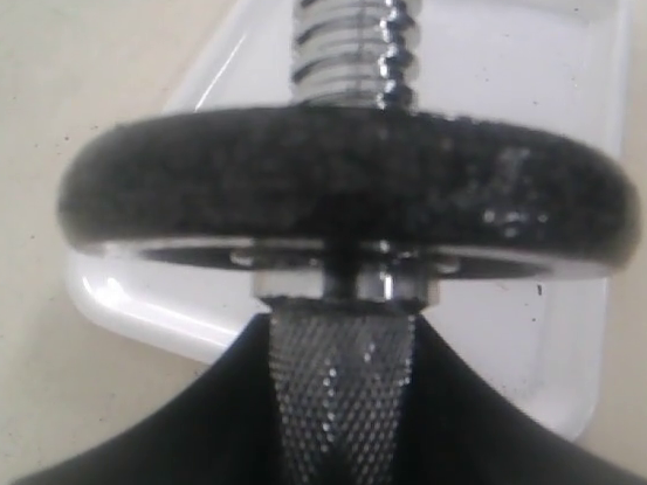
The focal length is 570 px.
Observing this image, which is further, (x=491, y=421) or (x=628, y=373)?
(x=628, y=373)

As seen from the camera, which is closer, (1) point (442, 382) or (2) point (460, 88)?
(1) point (442, 382)

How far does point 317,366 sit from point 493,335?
13.5cm

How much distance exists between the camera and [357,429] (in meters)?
0.08

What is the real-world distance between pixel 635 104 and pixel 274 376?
226 mm

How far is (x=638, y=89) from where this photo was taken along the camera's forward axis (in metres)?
0.25

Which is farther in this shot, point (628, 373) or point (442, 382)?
point (628, 373)

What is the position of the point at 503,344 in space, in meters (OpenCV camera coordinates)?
(0.063, 0.035, 0.202)

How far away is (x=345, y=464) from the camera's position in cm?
8.4

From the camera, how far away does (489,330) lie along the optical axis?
0.20m

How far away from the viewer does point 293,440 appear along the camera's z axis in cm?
8.6

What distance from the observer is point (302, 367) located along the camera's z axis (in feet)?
0.28

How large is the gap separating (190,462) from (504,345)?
159mm

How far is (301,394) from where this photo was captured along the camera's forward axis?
0.279 feet

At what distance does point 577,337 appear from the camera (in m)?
0.20

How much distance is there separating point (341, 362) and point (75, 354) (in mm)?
146

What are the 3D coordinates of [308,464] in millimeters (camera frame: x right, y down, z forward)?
(-2, 32, 85)

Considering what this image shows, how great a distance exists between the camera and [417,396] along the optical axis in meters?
0.09

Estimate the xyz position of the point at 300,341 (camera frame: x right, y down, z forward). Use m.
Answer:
(-0.003, 0.015, 0.086)
